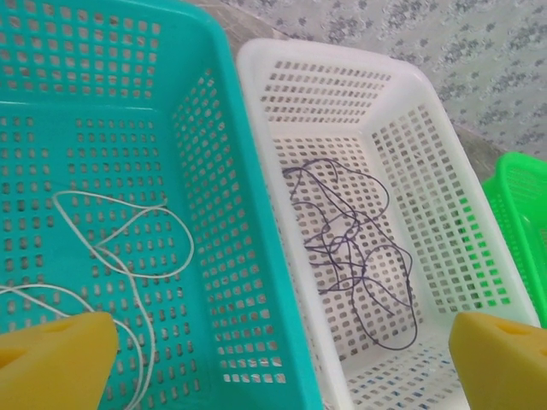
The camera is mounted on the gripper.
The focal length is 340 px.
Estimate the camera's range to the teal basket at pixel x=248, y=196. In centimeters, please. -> The depth is 24.2 cm.
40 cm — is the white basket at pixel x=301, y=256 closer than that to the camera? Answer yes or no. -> Yes
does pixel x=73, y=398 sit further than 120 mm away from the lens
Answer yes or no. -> No
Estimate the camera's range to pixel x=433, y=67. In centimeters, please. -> Close to 53.8 cm.
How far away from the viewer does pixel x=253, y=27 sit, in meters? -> Looks like 0.456 m.
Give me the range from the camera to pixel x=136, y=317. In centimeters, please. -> Pixel x=136, y=317 sits about 26.8 cm away.
